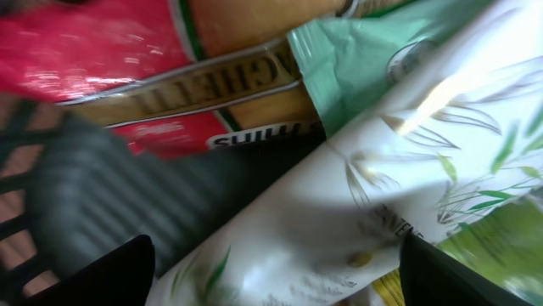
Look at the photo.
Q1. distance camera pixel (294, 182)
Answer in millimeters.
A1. Estimated at 91 mm.

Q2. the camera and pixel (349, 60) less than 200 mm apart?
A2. yes

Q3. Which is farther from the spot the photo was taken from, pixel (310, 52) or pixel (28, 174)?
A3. Pixel (28, 174) is farther.

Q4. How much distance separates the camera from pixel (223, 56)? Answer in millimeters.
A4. 86 mm from the camera.

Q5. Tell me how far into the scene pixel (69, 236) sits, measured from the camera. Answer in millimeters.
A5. 169 mm.

